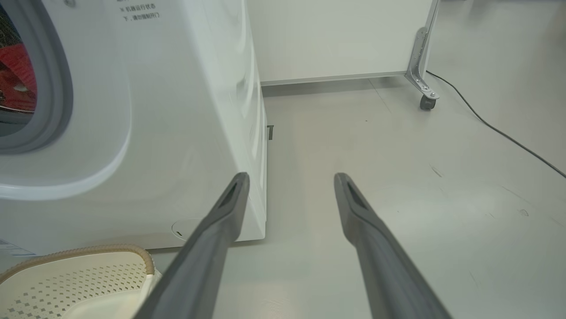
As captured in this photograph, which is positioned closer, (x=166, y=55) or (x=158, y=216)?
(x=166, y=55)

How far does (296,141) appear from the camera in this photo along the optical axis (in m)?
0.652

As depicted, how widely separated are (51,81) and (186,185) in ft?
0.549

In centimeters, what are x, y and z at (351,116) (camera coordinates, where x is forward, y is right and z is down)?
(72.3, 22.9, -13.7)

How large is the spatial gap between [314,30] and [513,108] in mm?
711

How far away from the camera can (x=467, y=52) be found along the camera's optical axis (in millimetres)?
1015

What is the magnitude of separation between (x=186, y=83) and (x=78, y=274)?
37.5 centimetres

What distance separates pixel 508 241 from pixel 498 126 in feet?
1.349

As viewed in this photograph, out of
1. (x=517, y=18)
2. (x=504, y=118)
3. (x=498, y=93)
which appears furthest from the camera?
(x=517, y=18)

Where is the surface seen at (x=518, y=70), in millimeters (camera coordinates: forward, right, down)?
(868, 997, -372)

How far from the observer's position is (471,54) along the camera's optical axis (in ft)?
3.296

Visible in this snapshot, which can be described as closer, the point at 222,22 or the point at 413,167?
the point at 222,22

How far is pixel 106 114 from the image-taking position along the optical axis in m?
0.219

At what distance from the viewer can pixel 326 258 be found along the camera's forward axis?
0.405 meters

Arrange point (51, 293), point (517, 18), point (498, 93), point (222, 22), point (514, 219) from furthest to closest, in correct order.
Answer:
1. point (517, 18)
2. point (498, 93)
3. point (514, 219)
4. point (51, 293)
5. point (222, 22)

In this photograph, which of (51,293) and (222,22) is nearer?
(222,22)

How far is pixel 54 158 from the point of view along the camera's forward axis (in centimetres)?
25.9

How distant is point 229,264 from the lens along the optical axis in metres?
0.409

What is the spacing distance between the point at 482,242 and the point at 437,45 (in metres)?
1.106

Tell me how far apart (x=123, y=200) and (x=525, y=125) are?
3.376ft

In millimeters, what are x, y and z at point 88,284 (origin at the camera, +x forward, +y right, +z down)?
(348, -327, 212)

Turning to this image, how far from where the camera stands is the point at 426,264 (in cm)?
38.5

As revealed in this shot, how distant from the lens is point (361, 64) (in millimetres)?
762
